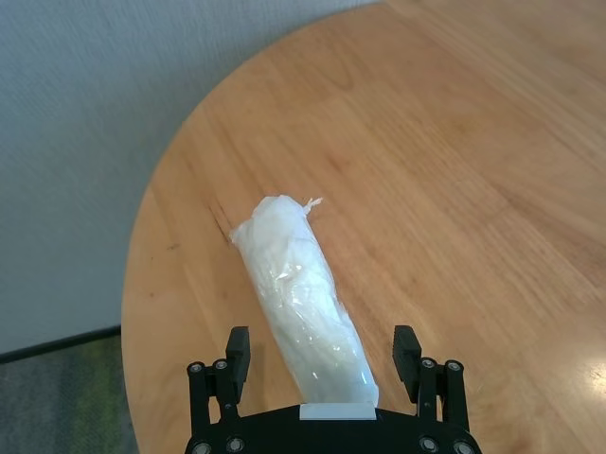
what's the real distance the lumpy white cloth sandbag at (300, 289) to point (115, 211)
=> 50.2 centimeters
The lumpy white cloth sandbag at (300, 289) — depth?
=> 19.6 centimeters
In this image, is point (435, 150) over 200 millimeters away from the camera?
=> yes
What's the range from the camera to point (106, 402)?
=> 92.9 centimeters
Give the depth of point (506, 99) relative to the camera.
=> 32.1 centimeters
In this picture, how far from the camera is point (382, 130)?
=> 31.2 centimeters
